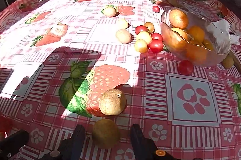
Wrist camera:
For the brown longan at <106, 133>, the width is 2.5 cm.
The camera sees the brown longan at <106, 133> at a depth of 10.9 cm.
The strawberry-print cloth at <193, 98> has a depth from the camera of 13.8 cm.
